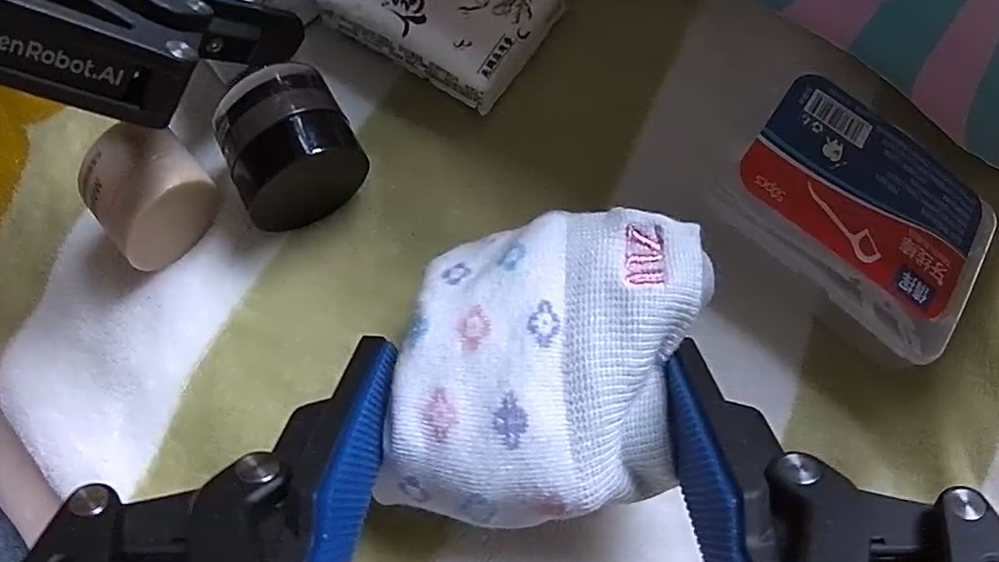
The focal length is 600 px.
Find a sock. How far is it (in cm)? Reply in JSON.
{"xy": [530, 405], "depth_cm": 9.4}
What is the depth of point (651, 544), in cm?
11.4
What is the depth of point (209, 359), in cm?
13.3
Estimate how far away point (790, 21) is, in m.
0.170
